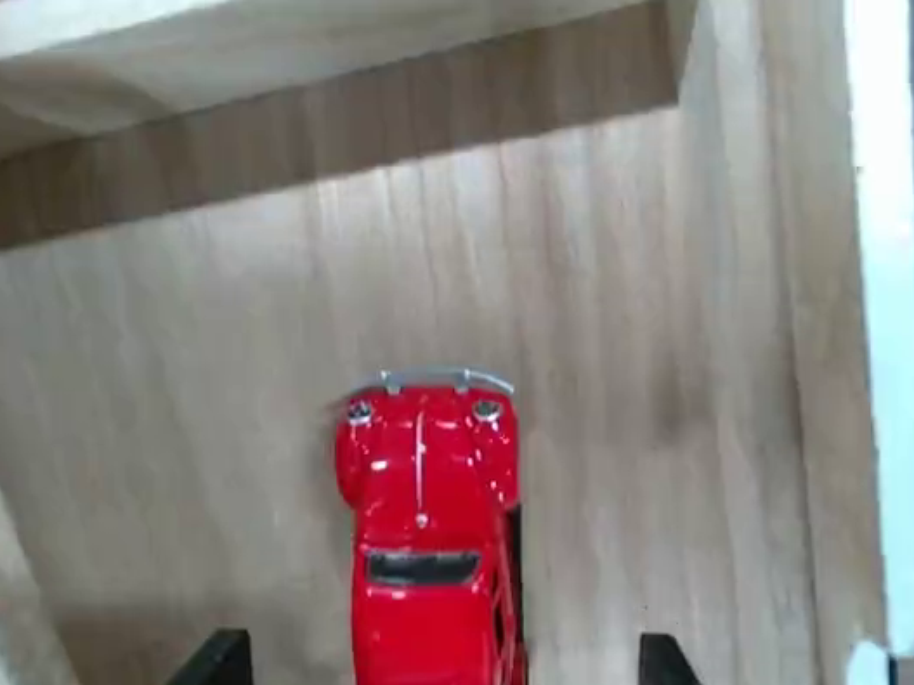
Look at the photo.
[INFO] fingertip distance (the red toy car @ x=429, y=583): 0.020 metres
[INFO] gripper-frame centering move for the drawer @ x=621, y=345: right by 0.042 metres; up by 0.068 metres
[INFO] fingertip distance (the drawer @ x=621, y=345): 0.083 metres
